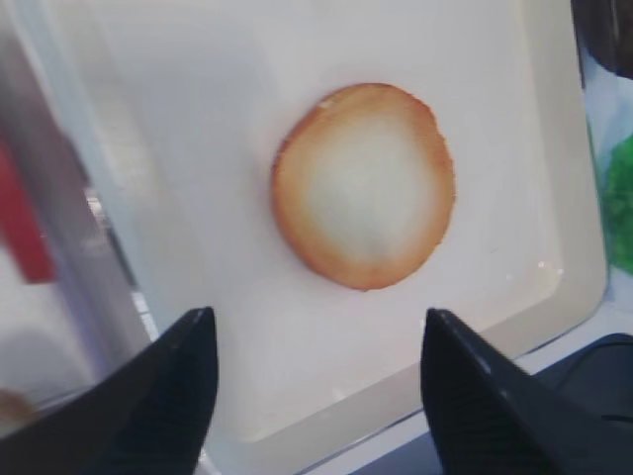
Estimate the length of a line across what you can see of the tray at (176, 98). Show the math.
Actual span: about 24.1 cm
Opposite edges: (125, 250), (574, 47)
Span in pixels = sqrt((574 - 125)^2 + (250 - 47)^2) = 493 px
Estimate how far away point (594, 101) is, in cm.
28.7
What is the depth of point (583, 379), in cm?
32.7
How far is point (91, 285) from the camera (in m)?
0.204
